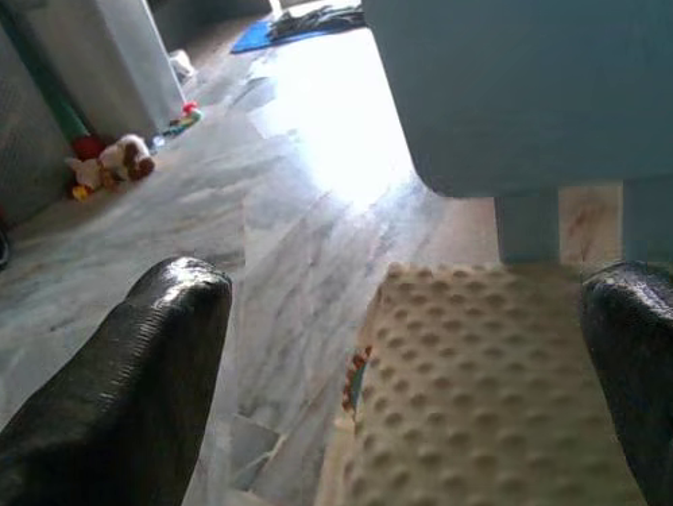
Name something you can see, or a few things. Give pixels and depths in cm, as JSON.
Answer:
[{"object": "pillow", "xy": [502, 437], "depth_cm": 28.8}]

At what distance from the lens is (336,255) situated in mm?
1127

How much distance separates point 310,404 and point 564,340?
605 mm

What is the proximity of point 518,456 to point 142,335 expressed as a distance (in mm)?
254

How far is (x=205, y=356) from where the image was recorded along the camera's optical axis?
0.088 meters

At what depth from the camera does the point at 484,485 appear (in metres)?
0.270

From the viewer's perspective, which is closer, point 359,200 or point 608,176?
point 608,176

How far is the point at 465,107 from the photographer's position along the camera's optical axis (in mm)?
365

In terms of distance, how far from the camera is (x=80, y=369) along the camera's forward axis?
6.8 centimetres

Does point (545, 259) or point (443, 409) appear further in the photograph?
point (545, 259)

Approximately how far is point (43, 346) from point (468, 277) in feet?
3.410

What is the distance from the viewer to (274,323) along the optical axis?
1.031 meters

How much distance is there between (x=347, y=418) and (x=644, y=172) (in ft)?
0.862

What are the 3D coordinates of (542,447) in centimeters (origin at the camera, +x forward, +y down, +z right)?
(27.8, 10.1, 10.7)

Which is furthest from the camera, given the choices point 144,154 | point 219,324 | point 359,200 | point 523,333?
point 144,154

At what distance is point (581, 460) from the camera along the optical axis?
268 mm

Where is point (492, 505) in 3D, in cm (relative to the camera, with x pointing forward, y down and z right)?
(26.1, 12.3, 7.6)

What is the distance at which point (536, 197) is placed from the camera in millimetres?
394
